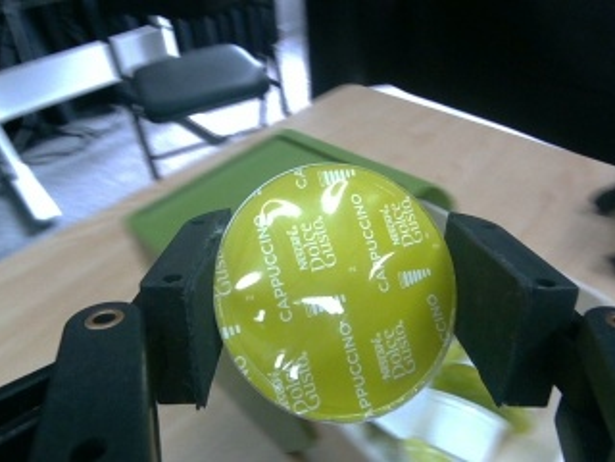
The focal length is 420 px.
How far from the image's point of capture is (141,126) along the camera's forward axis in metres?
1.121

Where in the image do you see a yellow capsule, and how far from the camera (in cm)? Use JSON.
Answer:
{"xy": [335, 293], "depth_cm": 8.7}

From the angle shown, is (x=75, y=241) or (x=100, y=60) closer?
(x=75, y=241)

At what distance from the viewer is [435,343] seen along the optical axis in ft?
0.292

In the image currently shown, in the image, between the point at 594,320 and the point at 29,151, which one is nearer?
the point at 594,320

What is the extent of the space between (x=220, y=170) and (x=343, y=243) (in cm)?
20.6

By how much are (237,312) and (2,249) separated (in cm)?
156.7

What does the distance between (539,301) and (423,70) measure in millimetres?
1525

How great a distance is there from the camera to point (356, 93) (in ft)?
2.086

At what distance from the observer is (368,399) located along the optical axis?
86 mm

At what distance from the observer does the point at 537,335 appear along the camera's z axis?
7.3 centimetres

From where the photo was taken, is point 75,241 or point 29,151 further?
point 29,151

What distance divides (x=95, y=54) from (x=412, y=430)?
177.6cm

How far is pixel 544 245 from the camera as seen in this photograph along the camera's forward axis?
0.383m

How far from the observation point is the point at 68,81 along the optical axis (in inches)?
61.09

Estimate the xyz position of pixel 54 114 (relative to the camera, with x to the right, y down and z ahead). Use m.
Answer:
(-1.109, -0.510, 1.796)

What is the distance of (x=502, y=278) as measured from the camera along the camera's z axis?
7.8cm

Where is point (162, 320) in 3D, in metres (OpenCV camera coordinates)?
(-0.025, 0.015, 0.072)
